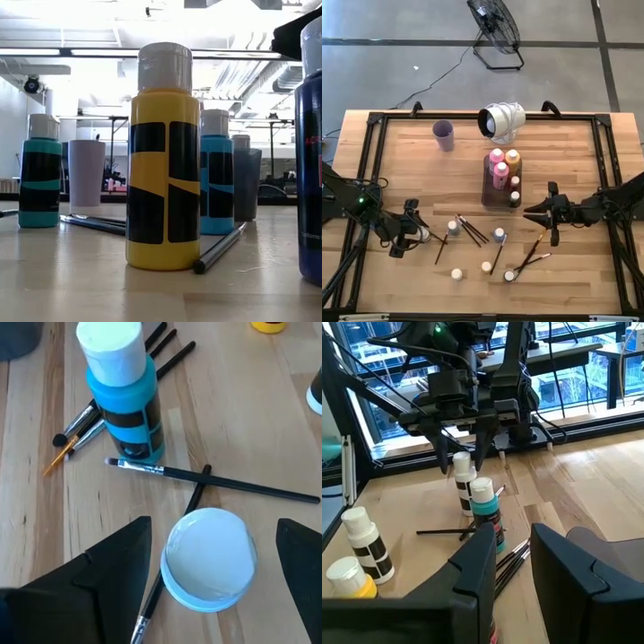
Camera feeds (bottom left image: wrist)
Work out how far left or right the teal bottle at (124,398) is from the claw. 4.0 centimetres left
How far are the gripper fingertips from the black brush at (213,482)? 8.2 centimetres
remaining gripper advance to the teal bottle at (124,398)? 4.4 centimetres
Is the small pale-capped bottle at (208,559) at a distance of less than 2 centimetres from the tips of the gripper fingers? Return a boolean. false
